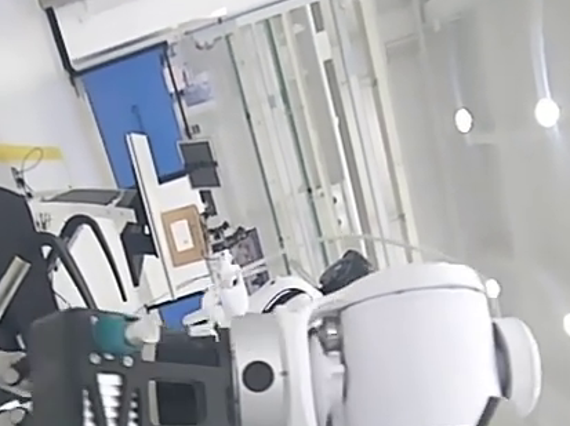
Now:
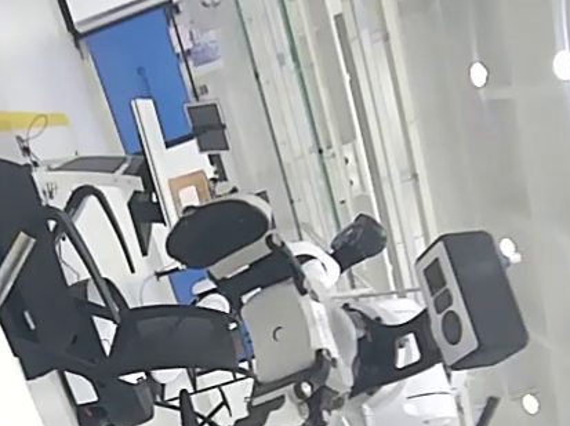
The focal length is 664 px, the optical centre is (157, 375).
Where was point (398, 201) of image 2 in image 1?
[385, 240]
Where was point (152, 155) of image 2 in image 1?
[145, 189]
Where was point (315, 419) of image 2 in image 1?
moved
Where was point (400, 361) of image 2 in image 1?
moved
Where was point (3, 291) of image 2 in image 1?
out of view
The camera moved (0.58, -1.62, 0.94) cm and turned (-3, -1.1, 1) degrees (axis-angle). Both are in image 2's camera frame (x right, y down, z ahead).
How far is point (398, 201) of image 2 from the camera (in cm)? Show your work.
Same point in image 1: (385, 240)
Lens distortion: small
Corrected for the turn = (385, 240) rotated by (3, 1.1, -1) degrees = (400, 198)
Shift in y = 198 − 201 = -3 px, too small to triangulate
Depth by eye ≈ 581.2 cm
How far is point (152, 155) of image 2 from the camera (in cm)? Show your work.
Same point in image 1: (145, 189)
Lens distortion: small
Corrected for the turn = (145, 189) rotated by (3, 1.1, -1) degrees = (154, 151)
Shift in y = 151 − 155 = -4 px, too small to triangulate
Depth by eye ≈ 233.4 cm
